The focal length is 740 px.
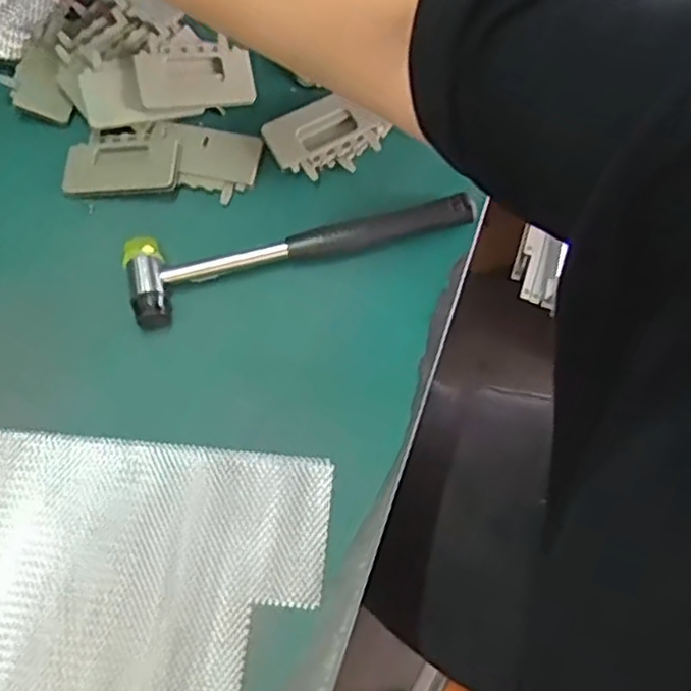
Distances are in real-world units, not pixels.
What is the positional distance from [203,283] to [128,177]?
0.344ft

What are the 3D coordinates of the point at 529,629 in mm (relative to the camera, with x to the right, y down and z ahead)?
(141, 218, 568)

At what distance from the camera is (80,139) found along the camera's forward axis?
0.56 metres

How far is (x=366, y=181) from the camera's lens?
0.55 meters

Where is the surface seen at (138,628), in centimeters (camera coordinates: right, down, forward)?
(-12.5, 17.0, 44.5)

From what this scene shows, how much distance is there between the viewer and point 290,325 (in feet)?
1.70

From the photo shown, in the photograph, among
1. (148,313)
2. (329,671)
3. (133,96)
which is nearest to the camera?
(329,671)

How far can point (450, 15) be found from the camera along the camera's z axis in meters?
0.34

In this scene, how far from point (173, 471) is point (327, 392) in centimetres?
11.8

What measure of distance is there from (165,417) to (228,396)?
46 millimetres

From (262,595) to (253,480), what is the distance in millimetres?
69

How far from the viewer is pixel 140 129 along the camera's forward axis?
55.4 cm

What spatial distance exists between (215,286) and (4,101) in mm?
232

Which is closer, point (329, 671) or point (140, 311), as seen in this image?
point (329, 671)

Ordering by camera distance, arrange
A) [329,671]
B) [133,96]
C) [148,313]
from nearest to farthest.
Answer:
[329,671] → [148,313] → [133,96]

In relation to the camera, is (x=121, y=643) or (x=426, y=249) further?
(x=426, y=249)

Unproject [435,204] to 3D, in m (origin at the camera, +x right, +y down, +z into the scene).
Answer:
(0.064, -0.100, 0.523)

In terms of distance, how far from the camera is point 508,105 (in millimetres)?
333

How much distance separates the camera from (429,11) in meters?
0.35

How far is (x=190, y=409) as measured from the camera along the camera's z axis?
0.51 m

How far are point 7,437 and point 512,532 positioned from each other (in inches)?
14.78

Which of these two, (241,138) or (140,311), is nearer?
(140,311)

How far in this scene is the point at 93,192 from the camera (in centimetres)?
54.0
